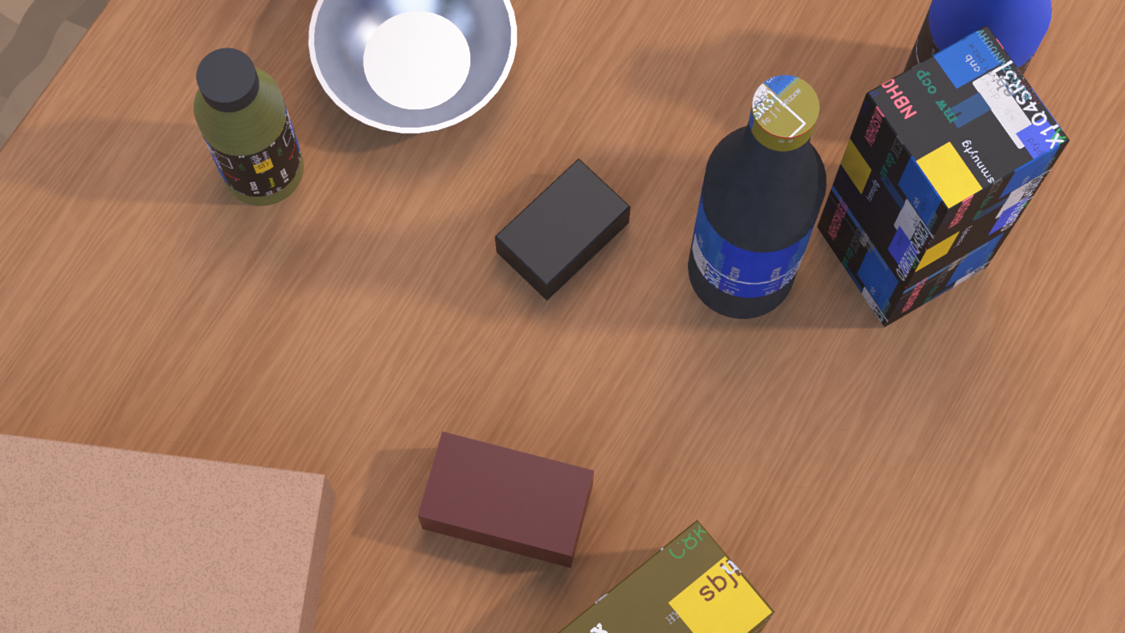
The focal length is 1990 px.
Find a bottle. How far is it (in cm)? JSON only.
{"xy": [247, 128], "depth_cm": 102.6}
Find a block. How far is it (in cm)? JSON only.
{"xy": [506, 499], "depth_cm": 103.4}
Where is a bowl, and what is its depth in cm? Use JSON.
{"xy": [412, 59], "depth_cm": 114.2}
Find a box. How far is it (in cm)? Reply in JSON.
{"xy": [562, 229], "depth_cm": 108.6}
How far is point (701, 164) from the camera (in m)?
1.127
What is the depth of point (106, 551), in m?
1.010
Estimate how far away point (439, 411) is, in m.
1.086
